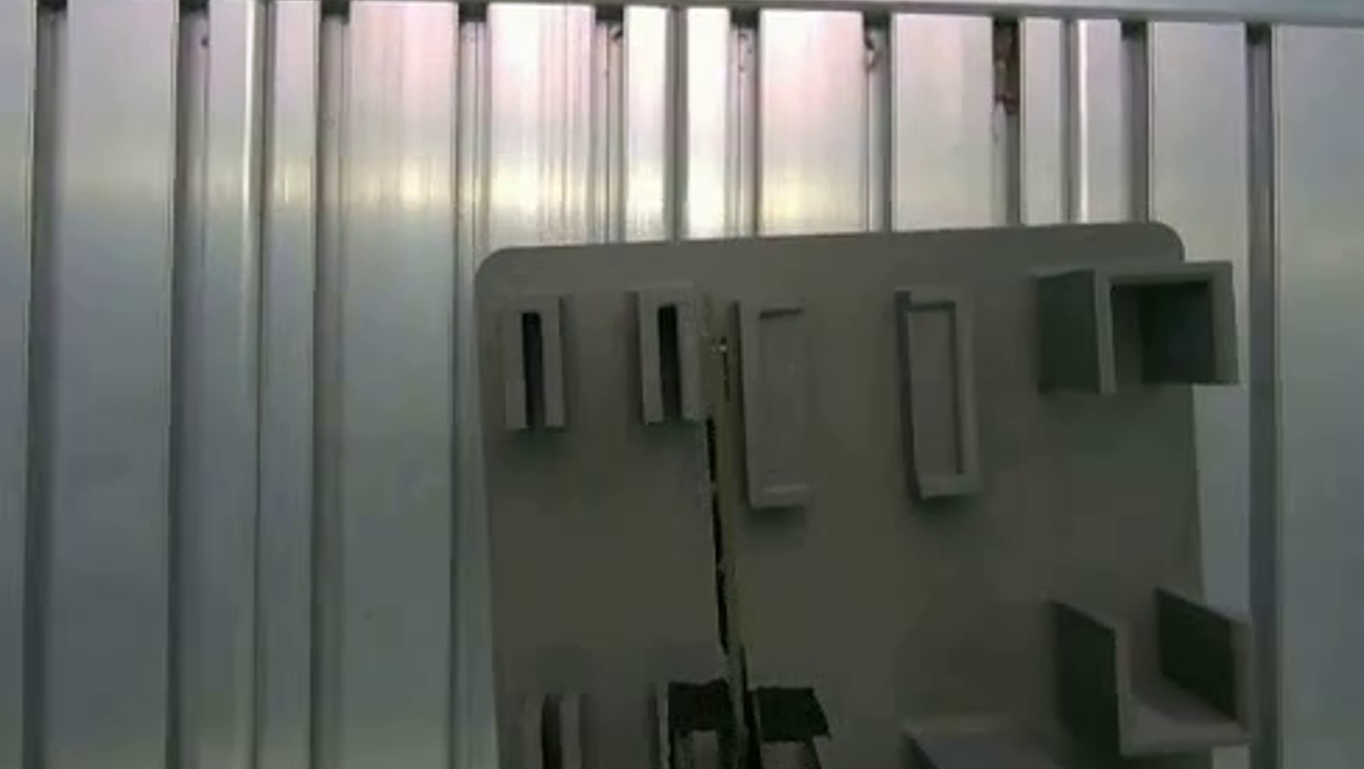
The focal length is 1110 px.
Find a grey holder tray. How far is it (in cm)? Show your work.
Pixel: (965, 541)
Edge pixels: (493, 567), (1196, 537)
Size in pixels = sqrt((1196 - 493)^2 + (567 - 537)^2) = 704 px
Physical size ≈ 20.4 cm
Distance from the camera = focal length * physical size / size in pixels = 1110 * 20.4 / 704 = 32.2 cm
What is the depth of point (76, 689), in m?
0.307
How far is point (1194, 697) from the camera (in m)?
0.299
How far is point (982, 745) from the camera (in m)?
0.307
